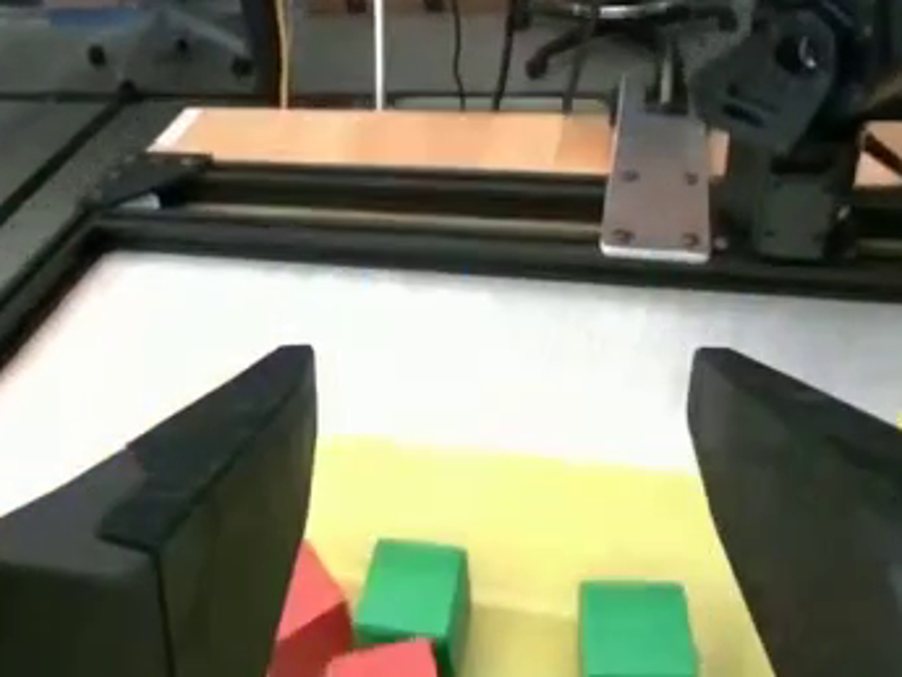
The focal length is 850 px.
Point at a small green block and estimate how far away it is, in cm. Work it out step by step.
Location: (636, 618)
Edges: (581, 644), (694, 644)
Size in the image = 694 - 581 = 113 px
True size ≈ 3.0 cm
Depth = focal length × true size / size in the image = 850 × 3.0 / 113 = 22.6 cm
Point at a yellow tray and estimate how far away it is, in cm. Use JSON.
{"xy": [555, 524], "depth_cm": 25.8}
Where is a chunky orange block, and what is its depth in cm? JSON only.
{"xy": [317, 626], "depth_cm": 25.2}
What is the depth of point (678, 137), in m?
0.470
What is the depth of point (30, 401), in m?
0.389
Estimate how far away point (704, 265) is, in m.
0.393
